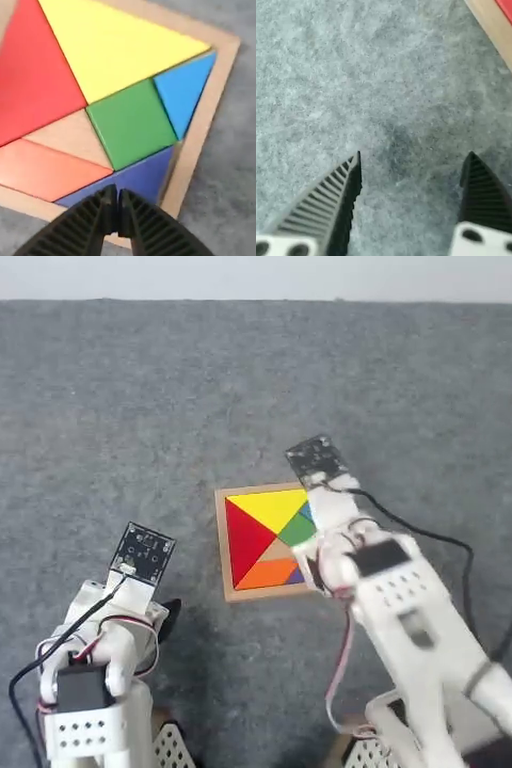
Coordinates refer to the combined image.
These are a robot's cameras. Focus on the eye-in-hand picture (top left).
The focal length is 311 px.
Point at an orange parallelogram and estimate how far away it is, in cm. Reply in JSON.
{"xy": [32, 170], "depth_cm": 16.4}
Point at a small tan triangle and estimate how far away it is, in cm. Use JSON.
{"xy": [71, 139], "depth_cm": 16.6}
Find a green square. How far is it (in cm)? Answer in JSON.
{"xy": [129, 122], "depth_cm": 16.4}
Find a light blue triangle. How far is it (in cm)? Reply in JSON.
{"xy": [180, 94], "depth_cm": 16.5}
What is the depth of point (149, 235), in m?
0.10
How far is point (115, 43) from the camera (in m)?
0.16
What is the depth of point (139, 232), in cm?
10.1
